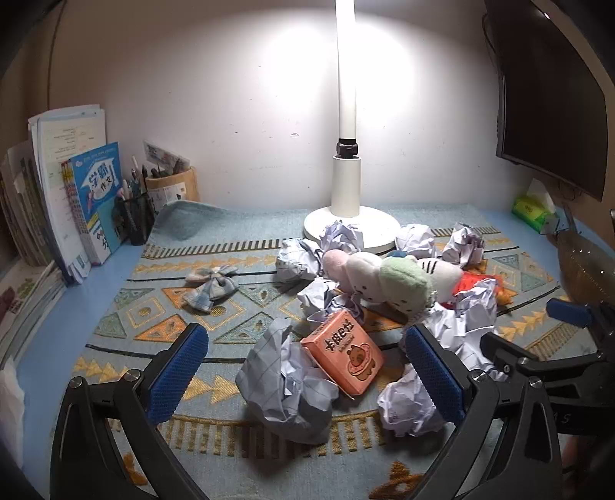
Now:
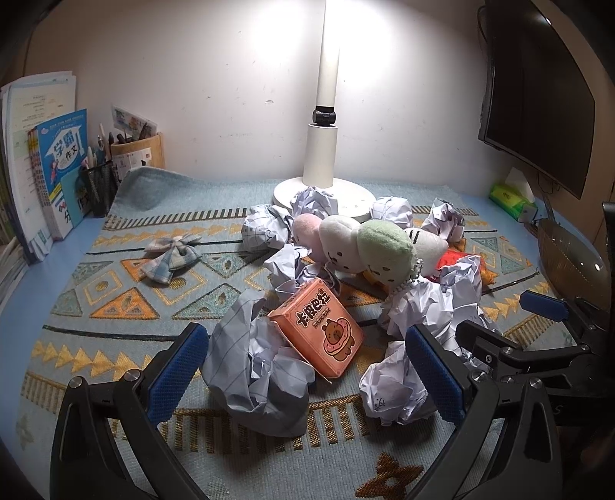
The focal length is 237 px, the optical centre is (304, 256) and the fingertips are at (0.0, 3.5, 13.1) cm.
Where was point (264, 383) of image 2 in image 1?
[295, 399]
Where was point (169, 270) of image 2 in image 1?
[210, 299]
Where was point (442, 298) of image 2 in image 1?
[456, 323]
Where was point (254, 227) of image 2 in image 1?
[287, 261]
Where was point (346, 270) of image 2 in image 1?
[370, 300]
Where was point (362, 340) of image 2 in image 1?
[383, 362]
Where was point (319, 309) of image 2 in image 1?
[344, 336]
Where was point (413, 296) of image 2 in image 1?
[429, 323]
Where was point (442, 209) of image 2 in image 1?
[462, 234]
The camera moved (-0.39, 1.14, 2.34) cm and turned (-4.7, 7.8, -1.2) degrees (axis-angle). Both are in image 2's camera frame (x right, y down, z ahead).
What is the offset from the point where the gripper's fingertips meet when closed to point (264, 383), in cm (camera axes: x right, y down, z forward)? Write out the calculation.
Same point in image 1: (295, 399)
Lens distortion: too large to triangulate
Depth by eye ≈ 9.3 cm
Right of the camera ≈ -1.8 cm
Down from the camera ≈ 5.6 cm
Offset = (right, down, depth) − fingertips = (-1.8, 5.6, 9.3) − (0.0, 3.5, 13.1) = (-1.8, 2.1, -3.8) cm
Between the fingers? maybe
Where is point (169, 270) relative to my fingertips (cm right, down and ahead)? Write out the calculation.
Same point in image 1: (210, 299)
Lens distortion: too large to triangulate
Depth by eye ≈ 19.8 cm
Right of the camera ≈ -12.8 cm
Down from the camera ≈ 1.3 cm
Offset = (right, down, depth) − fingertips = (-12.8, 1.3, 19.8) − (0.0, 3.5, 13.1) = (-12.8, -2.2, 6.7) cm
Between the fingers? no
